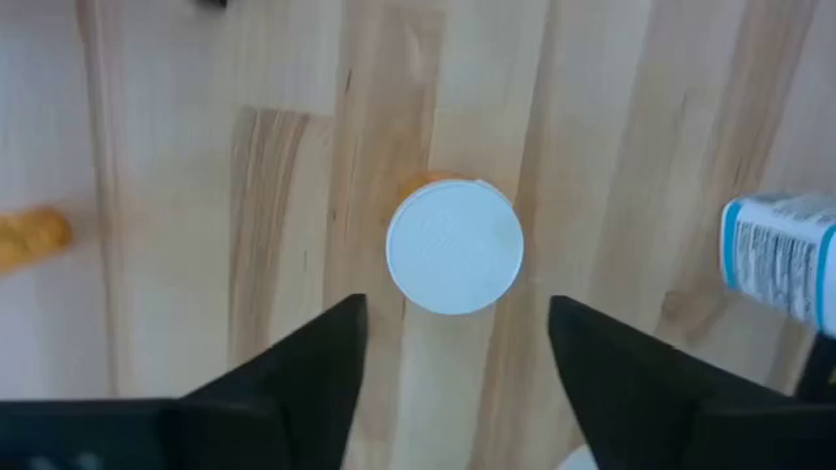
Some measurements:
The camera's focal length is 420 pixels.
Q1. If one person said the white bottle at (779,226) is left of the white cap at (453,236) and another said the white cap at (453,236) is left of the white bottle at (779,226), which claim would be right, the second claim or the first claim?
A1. the second claim

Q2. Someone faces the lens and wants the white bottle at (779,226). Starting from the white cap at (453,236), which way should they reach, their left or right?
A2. left

